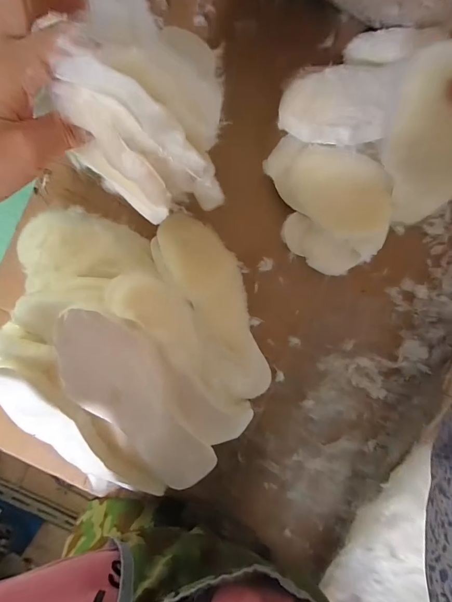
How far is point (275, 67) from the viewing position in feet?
1.408

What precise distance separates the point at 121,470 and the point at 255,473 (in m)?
0.196

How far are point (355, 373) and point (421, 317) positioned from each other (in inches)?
4.55

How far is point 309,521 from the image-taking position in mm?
478

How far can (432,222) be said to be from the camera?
43.4 cm

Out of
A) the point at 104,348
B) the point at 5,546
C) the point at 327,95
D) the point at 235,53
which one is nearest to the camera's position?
the point at 104,348

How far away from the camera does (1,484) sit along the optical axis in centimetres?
120.5

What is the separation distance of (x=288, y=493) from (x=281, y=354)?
0.681ft

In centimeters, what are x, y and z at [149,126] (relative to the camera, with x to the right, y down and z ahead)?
(-4.3, -9.9, 18.5)

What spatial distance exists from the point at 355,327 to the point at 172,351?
272mm

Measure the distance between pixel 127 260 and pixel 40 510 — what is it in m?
1.355

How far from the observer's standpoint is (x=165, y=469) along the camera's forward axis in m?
0.365

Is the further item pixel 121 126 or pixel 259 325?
pixel 259 325

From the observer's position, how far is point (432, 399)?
41.9cm

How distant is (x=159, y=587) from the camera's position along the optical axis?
227mm

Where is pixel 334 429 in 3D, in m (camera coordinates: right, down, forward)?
(0.153, 0.181, 0.462)

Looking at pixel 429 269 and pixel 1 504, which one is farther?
pixel 1 504

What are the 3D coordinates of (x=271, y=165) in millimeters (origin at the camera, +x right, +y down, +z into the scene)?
(56, -169, 406)

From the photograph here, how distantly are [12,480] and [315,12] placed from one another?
1609 millimetres

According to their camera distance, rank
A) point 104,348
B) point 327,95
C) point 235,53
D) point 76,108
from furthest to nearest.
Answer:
1. point 235,53
2. point 327,95
3. point 104,348
4. point 76,108

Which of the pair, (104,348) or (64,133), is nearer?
(64,133)

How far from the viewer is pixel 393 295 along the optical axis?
17.34 inches

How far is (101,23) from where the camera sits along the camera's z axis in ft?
0.634
